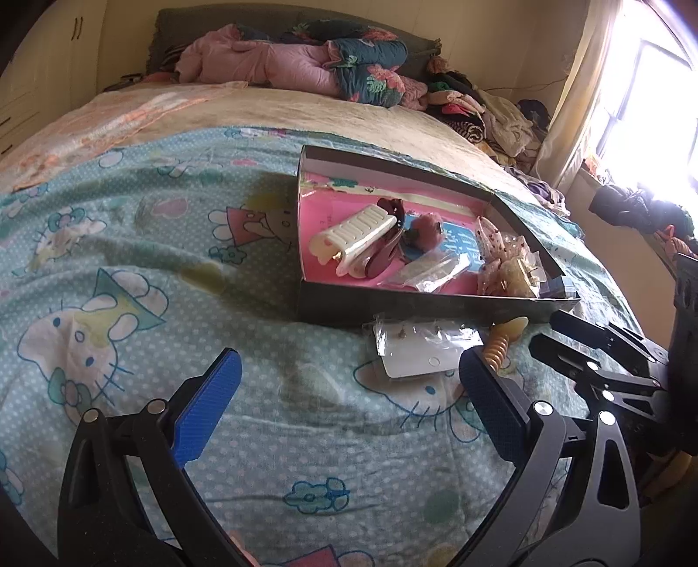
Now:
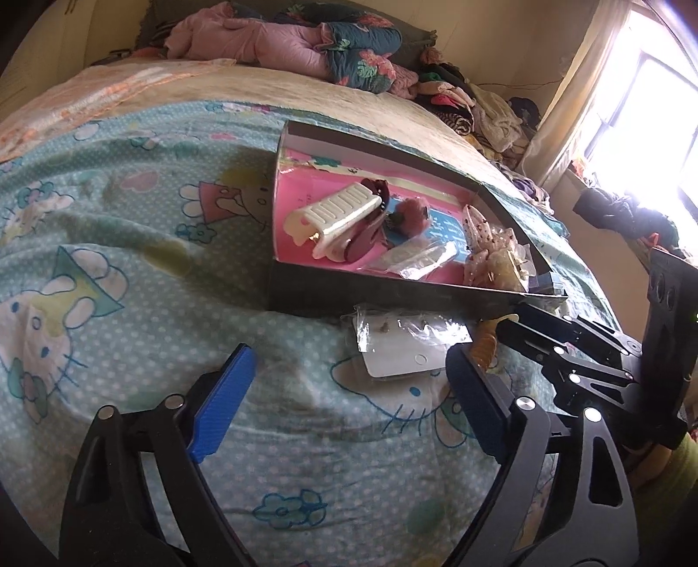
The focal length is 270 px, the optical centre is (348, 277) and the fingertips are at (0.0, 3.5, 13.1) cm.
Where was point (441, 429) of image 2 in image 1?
[455, 425]
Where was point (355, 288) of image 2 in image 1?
[376, 302]
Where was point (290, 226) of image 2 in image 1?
[314, 247]
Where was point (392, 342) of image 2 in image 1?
[408, 347]
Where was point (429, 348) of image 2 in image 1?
[441, 351]
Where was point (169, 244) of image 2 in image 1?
[205, 266]
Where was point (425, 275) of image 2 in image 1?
[440, 287]
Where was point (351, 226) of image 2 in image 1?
[370, 245]
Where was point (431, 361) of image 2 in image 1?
[444, 363]
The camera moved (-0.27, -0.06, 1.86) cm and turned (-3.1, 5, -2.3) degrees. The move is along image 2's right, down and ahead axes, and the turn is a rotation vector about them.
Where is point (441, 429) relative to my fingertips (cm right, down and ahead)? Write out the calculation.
Same point in image 1: (455, 425)
Lens distortion: too large to triangulate
Depth ~ 12.5 cm
Right of the camera ~ 5.1 cm
Down from the camera ~ 8.4 cm
From the fingertips = (right, down, depth) - fingertips = (5.1, 8.4, 12.5) - (0.0, 3.5, 13.1) = (5.1, 4.9, -0.6) cm
Is that point where the fingertips would close? no
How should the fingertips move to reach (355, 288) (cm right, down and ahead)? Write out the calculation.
Same point in image 1: (376, 302)
Lens distortion: small
Without the rotation = (376, 302) rotated by (3.1, -5, 2.3) degrees = (352, 288)
Shift in x = 352 - 355 = -3 px, too small to triangulate
Depth ~ 13.2 cm
Right of the camera = (x - centre x) * depth / focal length = (355 - 348) * 13.2 / 270 = 0.3 cm
Down from the camera = (y - centre y) * depth / focal length = (288 - 277) * 13.2 / 270 = 0.5 cm
From the fingertips = (right, down, depth) - fingertips = (0.3, 0.5, 13.2) - (0.0, 3.5, 13.1) = (0.3, -3.0, 0.1) cm
Is that point where the fingertips would close? no
